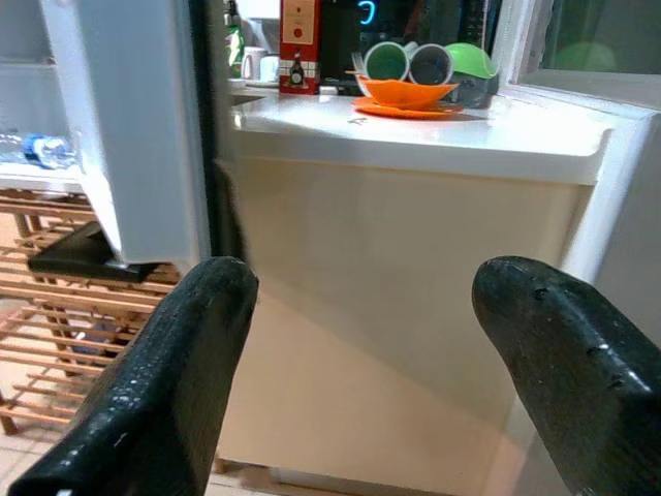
[request] What's the camera depth reading for point (390, 26)? Report lengths in inches. Leave out the unit.
[reply] 41.6
[request] Of point (566, 246) and point (624, 357), is the latter farther from the camera? Write 1 for yes and 0 for no.
[reply] 0
[request] Work out how far point (290, 75) is from the camera's viewpoint. Report lengths in inches. Leave out the unit.
[reply] 39.7
[request] At what distance from the camera does point (405, 17) appear? Report lengths in inches. Leave out the unit.
[reply] 41.2
